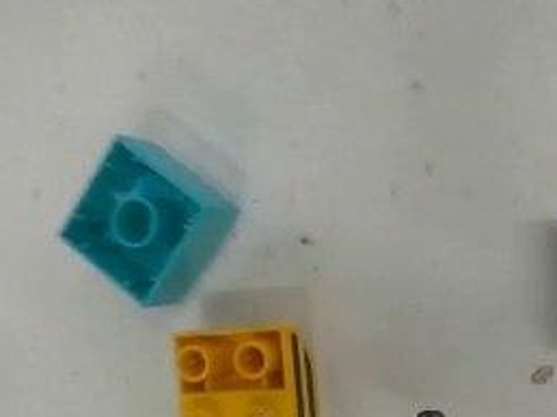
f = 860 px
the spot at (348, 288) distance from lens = 22.1 cm.
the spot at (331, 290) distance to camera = 22.3 cm.
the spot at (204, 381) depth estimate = 21.7 cm.
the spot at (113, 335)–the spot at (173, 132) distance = 6.0 cm.
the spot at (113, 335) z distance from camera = 24.8 cm.
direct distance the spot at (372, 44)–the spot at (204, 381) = 9.5 cm.
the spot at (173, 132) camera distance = 24.3 cm.
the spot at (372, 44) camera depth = 22.2 cm.
